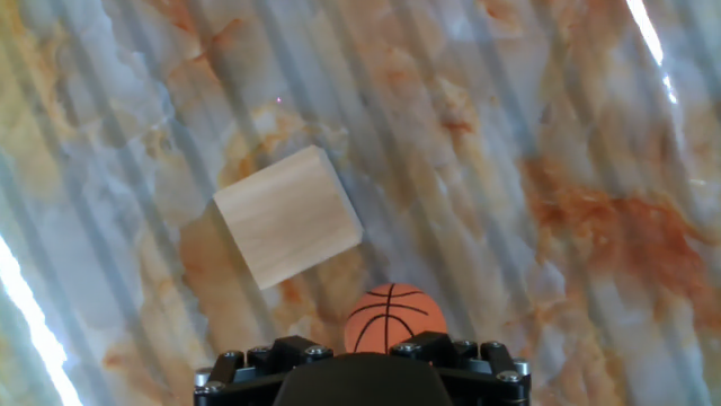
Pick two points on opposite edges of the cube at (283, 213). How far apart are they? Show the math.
True size ~ 5.9 cm
Edges: (262, 169), (310, 268)
Size in pixels = sqrt((310 - 262)**2 + (268 - 169)**2) = 110 px
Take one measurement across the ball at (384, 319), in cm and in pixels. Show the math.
True size ~ 5.6 cm
Edges: (343, 333), (434, 302)
Size in pixels = sqrt((434 - 343)**2 + (333 - 302)**2) = 96 px
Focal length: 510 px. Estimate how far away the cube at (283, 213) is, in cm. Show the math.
Distance = focal length * true size / size in pixels = 510 * 5.9 / 110 = 27.4 cm
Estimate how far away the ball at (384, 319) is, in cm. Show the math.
Distance = focal length * true size / size in pixels = 510 * 5.6 / 96 = 29.8 cm
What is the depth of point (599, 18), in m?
0.319
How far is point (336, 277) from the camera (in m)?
0.336
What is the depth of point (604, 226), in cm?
32.8
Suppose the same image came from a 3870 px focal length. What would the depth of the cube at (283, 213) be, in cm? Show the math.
Distance = focal length * true size / size in pixels = 3870 * 5.9 / 110 = 207.6 cm
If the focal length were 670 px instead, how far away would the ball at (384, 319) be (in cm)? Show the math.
Distance = focal length * true size / size in pixels = 670 * 5.6 / 96 = 39.1 cm
